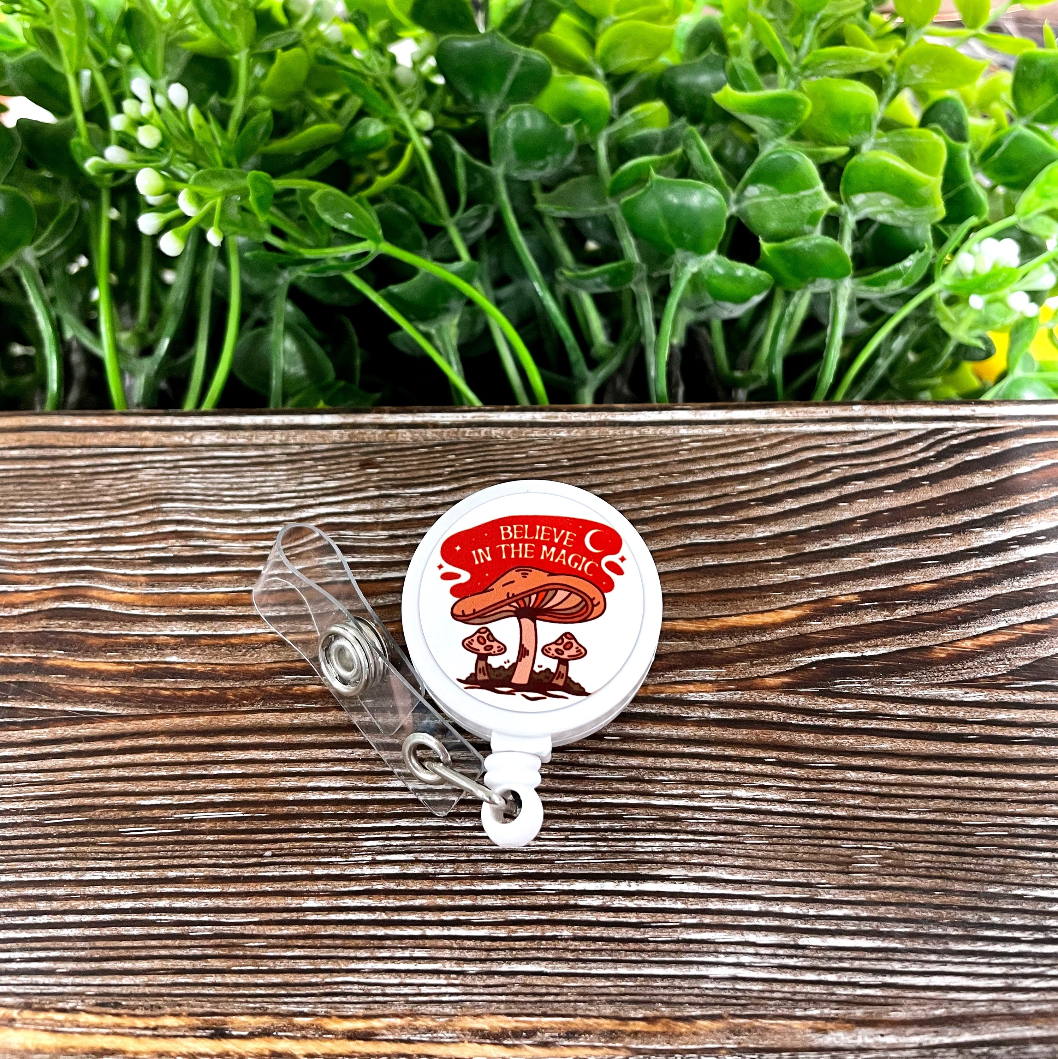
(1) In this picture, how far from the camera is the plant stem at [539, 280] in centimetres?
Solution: Roughly 17.0 cm
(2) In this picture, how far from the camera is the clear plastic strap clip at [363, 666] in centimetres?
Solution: Roughly 13.7 cm
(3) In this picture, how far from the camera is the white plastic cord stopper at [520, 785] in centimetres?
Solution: Roughly 13.3 cm
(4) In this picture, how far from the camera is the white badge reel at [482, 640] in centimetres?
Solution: Roughly 13.9 cm
